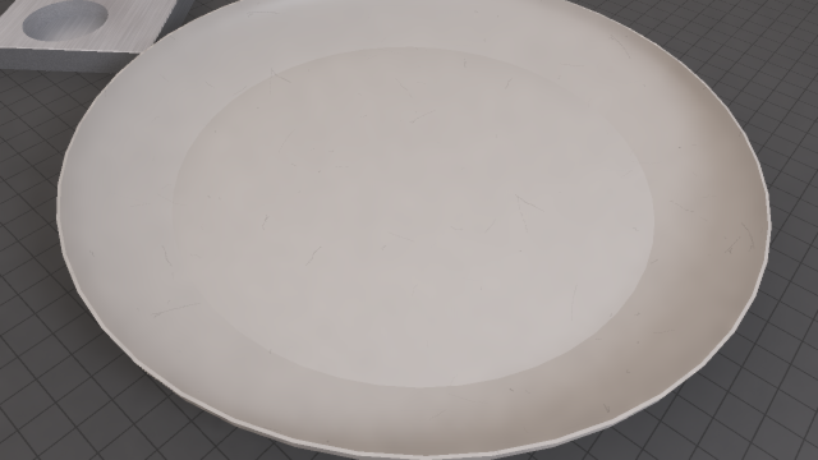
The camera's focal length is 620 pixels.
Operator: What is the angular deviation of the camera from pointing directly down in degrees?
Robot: 42
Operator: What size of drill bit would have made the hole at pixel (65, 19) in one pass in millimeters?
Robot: 41
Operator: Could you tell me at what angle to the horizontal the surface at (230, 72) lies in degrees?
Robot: 24
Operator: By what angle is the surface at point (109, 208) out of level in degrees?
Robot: 31
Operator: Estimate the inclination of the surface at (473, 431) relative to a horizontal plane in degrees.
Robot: 30
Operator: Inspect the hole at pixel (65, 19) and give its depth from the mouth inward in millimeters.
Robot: 9
